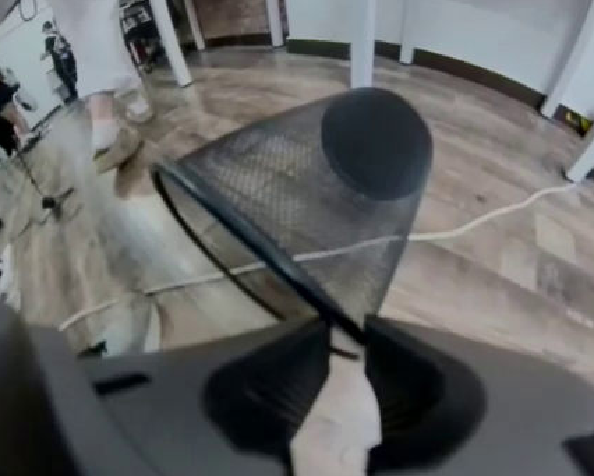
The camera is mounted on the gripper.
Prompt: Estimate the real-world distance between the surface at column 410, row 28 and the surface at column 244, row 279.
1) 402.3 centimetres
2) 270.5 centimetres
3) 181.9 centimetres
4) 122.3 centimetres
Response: 4

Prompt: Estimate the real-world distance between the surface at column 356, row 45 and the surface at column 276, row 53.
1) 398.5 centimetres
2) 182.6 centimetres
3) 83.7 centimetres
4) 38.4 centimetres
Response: 3

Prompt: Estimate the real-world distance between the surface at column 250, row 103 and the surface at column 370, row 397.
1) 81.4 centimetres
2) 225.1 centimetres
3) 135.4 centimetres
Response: 1

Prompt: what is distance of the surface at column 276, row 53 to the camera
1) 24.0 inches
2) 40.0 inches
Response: 2

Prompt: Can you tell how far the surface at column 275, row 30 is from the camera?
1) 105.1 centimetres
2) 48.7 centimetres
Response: 1

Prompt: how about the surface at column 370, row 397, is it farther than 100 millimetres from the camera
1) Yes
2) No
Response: 1

